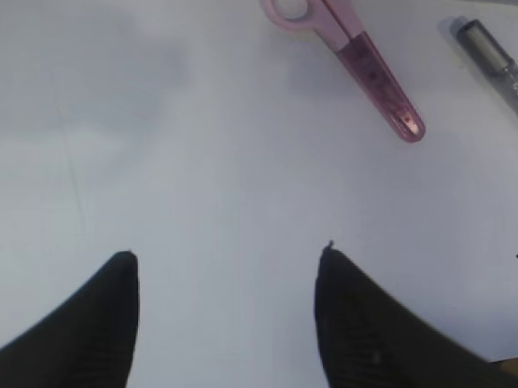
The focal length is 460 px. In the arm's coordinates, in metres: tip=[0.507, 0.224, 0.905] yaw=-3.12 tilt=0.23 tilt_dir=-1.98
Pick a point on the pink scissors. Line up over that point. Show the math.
Pink scissors: at (345, 36)
Spot straight below the gripper: (200, 179)
Error right in the picture: about 0.077 m
Error up in the picture: about 0.077 m
Picture right, in the arm's axes = (cos(yaw), sin(yaw)) = (cos(-3.12), sin(-3.12)) = (-1.000, -0.022)
Picture up, in the arm's axes = (-sin(yaw), cos(yaw)) = (0.022, -1.000)
Move = error right * picture right + error up * picture up = 0.077 * (-1.000, -0.022) + 0.077 * (0.022, -1.000) = (-0.075, -0.079) m
Target = tip + move = (0.507, 0.224) + (-0.075, -0.079) = (0.432, 0.145) m
Distance to move = sqrt((-0.075)^2 + (-0.079)^2) = 0.109 m
Lined up before the move (within 0.02 m)? 0.109 >= 0.02, so no
